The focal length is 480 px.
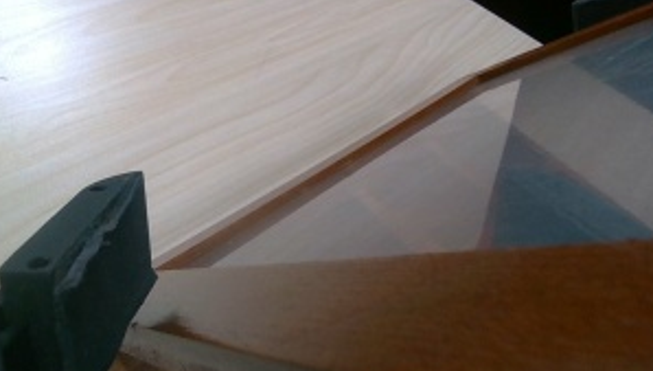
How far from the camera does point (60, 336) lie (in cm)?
6.0

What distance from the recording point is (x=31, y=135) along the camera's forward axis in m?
0.245

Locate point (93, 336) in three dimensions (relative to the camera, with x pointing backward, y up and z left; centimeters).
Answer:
(-6.7, -2.2, 3.4)

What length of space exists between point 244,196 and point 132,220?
0.612ft

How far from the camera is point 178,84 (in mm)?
308

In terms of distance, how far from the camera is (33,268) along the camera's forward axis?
0.200ft

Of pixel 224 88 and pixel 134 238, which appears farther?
pixel 224 88

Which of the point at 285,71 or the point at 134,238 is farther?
the point at 285,71

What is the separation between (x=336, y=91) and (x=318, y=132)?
0.172 feet

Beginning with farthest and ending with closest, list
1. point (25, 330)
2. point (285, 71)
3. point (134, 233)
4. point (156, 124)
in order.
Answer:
point (285, 71), point (156, 124), point (134, 233), point (25, 330)

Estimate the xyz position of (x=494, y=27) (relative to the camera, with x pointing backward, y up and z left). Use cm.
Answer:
(-52.0, 16.8, -17.6)

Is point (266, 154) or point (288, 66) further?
point (288, 66)

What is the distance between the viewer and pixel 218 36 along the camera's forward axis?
14.06 inches

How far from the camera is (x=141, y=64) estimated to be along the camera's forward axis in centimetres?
30.9

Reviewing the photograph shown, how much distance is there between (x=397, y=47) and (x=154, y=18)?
8.33 inches

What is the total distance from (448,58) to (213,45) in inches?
8.56

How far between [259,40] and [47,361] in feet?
1.117

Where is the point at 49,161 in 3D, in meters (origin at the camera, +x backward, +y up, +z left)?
(-0.239, 0.013, 0.148)

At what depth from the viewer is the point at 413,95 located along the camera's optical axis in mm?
388

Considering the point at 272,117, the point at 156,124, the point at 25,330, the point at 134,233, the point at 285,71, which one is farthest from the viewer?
the point at 285,71

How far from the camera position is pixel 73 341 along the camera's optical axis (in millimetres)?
62

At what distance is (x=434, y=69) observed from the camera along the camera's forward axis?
16.77 inches

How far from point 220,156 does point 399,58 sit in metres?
0.210
